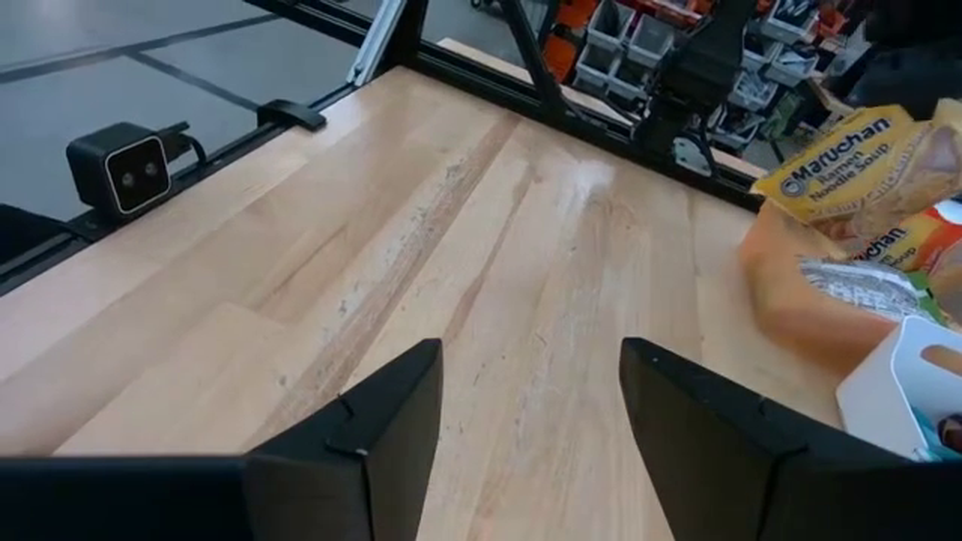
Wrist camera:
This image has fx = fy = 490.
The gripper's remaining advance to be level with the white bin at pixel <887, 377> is 20.8 cm.
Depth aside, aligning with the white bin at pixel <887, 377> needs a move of 28.5 cm right and 14.1 cm down.
